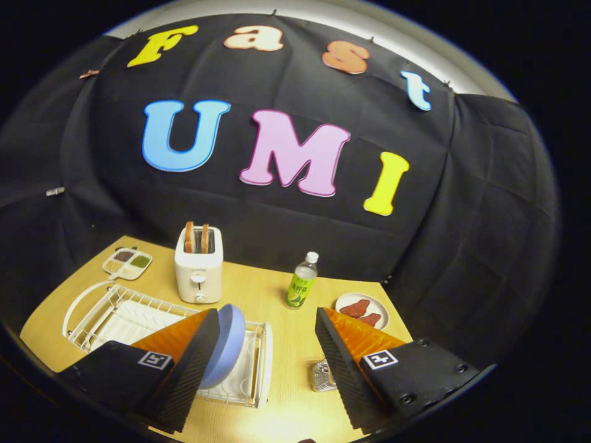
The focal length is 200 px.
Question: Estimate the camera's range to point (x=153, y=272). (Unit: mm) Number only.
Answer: 509

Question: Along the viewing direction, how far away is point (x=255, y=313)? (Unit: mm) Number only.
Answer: 501

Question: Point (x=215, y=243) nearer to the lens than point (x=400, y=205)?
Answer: Yes

